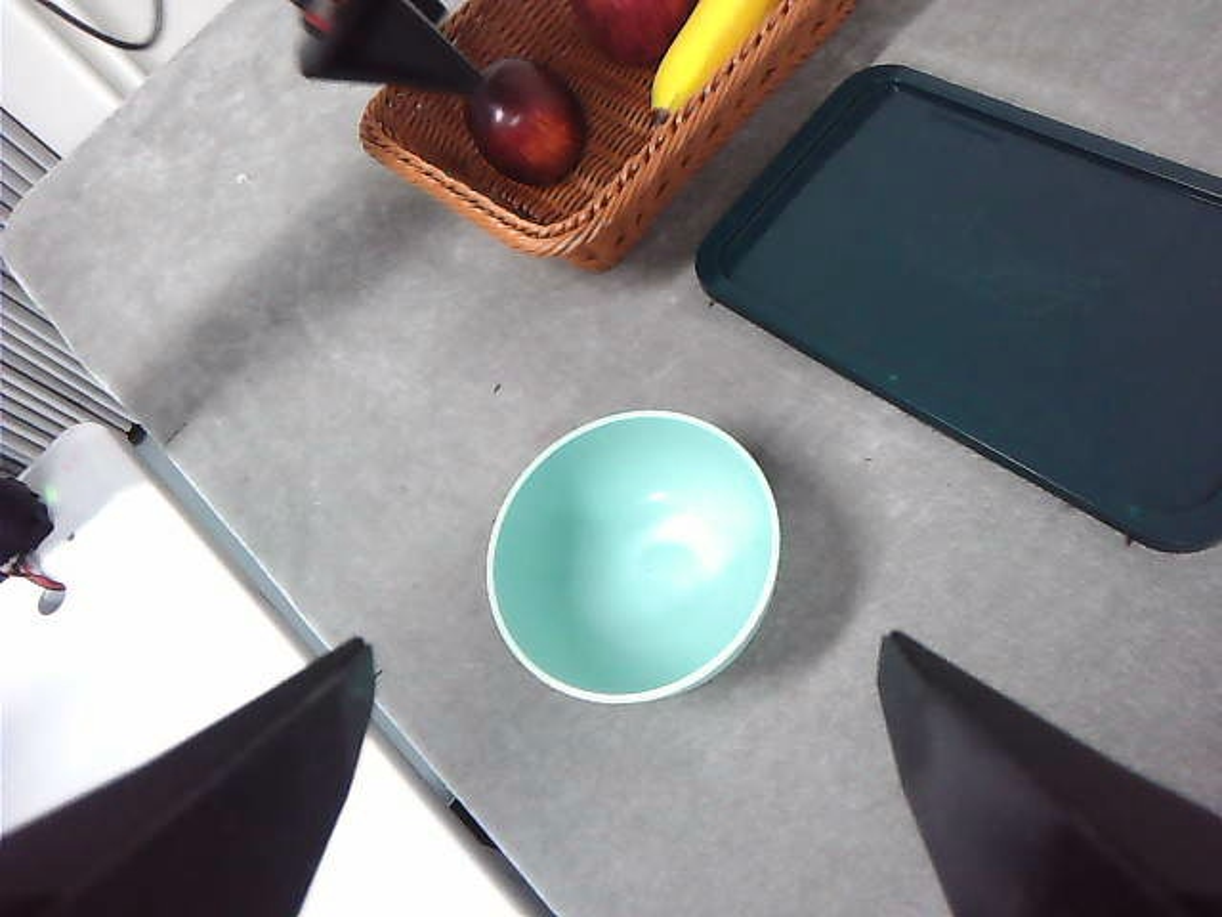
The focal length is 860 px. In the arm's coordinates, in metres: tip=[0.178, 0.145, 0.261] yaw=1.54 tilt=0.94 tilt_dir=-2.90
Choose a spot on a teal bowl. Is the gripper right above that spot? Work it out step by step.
Teal bowl: at (634, 556)
Going straight down, the gripper lands at: (841, 845)
Gap right in the image ≈ -0.079 m
Gap up in the image ≈ 0.122 m
Image right, in the arm's axes = (cos(yaw), sin(yaw)) = (cos(1.54), sin(1.54)) = (0.031, 1.000)
Image up, in the arm's axes = (-sin(yaw), cos(yaw)) = (-1.000, 0.031)
Move = gap right * image right + gap up * image up = -0.079 * (0.031, 1.000) + 0.122 * (-1.000, 0.031) = (-0.124, -0.075) m
Goal = tip + move = (0.178, 0.145) + (-0.124, -0.075) = (0.054, 0.070) m
Distance to move = sqrt((-0.124)^2 + (-0.075)^2) = 0.145 m
Lined up (within 0.02 m)? 0.145 >= 0.02, so no
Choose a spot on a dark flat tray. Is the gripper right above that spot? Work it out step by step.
Dark flat tray: at (991, 268)
Going straight down, the gripper lands at: (841, 845)
Gap right in the image ≈ 0.097 m
Gap up in the image ≈ 0.240 m
Image right, in the arm's axes = (cos(yaw), sin(yaw)) = (cos(1.54), sin(1.54)) = (0.031, 1.000)
Image up, in the arm's axes = (-sin(yaw), cos(yaw)) = (-1.000, 0.031)
Move = gap right * image right + gap up * image up = 0.097 * (0.031, 1.000) + 0.240 * (-1.000, 0.031) = (-0.237, 0.104) m
Goal = tip + move = (0.178, 0.145) + (-0.237, 0.104) = (-0.059, 0.249) m
Distance to move = sqrt((-0.237)^2 + 0.104^2) = 0.259 m
Lined up (within 0.02 m)? 0.259 >= 0.02, so no
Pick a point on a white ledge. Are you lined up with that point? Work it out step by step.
White ledge: at (170, 667)
Going straight down, the gripper lands at: (841, 845)
Gap right in the image ≈ -0.335 m
Gap up in the image ≈ 0.092 m
Image right, in the arm's axes = (cos(yaw), sin(yaw)) = (cos(1.54), sin(1.54)) = (0.031, 1.000)
Image up, in the arm's axes = (-sin(yaw), cos(yaw)) = (-1.000, 0.031)
Move = gap right * image right + gap up * image up = -0.335 * (0.031, 1.000) + 0.092 * (-1.000, 0.031) = (-0.102, -0.332) m
Goal = tip + move = (0.178, 0.145) + (-0.102, -0.332) = (0.076, -0.187) m
Distance to move = sqrt((-0.102)^2 + (-0.332)^2) = 0.347 m
Lined up (within 0.02 m)? 0.347 >= 0.02, so no
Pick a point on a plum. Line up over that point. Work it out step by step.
Plum: at (529, 117)
Going straight down, the gripper lands at: (841, 845)
Gap right in the image ≈ -0.116 m
Gap up in the image ≈ 0.353 m
Image right, in the arm's axes = (cos(yaw), sin(yaw)) = (cos(1.54), sin(1.54)) = (0.031, 1.000)
Image up, in the arm's axes = (-sin(yaw), cos(yaw)) = (-1.000, 0.031)
Move = gap right * image right + gap up * image up = -0.116 * (0.031, 1.000) + 0.353 * (-1.000, 0.031) = (-0.357, -0.105) m
Goal = tip + move = (0.178, 0.145) + (-0.357, -0.105) = (-0.179, 0.040) m
Distance to move = sqrt((-0.357)^2 + (-0.105)^2) = 0.372 m
Already lined up (within 0.02 m)? 0.372 >= 0.02, so no
